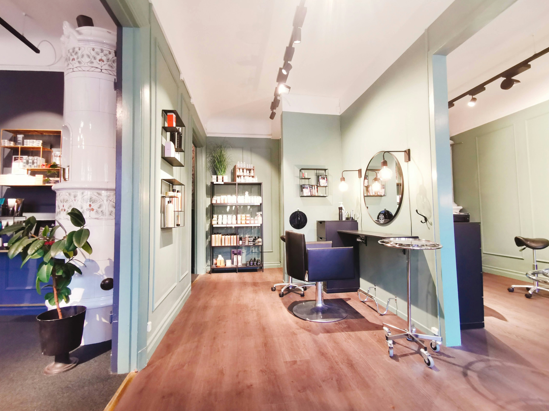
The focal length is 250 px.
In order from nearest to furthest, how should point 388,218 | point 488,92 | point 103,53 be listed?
point 103,53, point 388,218, point 488,92

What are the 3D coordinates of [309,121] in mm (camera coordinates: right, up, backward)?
(648, 1574, -4636)

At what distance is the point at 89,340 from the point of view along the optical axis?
7.45ft

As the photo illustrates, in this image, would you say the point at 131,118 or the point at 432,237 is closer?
the point at 131,118

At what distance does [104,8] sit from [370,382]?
4108 mm

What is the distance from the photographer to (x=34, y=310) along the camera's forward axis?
3.15m

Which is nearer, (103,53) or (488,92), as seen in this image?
(103,53)

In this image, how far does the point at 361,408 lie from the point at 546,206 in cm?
467

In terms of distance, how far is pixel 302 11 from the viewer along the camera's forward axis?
2423 mm

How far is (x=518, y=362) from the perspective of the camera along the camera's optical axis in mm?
2016

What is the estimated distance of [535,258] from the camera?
3.77m

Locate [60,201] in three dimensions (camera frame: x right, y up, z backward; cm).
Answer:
(-183, 4, -214)

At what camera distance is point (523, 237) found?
422cm

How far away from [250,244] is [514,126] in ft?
17.7

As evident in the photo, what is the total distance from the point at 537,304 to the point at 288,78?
15.8 feet

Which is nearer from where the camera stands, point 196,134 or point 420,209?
point 420,209

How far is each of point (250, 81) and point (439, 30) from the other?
273cm

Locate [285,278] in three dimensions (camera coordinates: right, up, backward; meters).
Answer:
(0.20, -1.34, -4.57)

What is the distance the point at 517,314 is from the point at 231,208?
4959 millimetres

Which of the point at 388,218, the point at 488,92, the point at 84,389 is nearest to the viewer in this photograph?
the point at 84,389

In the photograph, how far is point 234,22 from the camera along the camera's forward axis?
9.52 ft

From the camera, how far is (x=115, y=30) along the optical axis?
2788 millimetres

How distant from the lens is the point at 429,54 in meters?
2.48
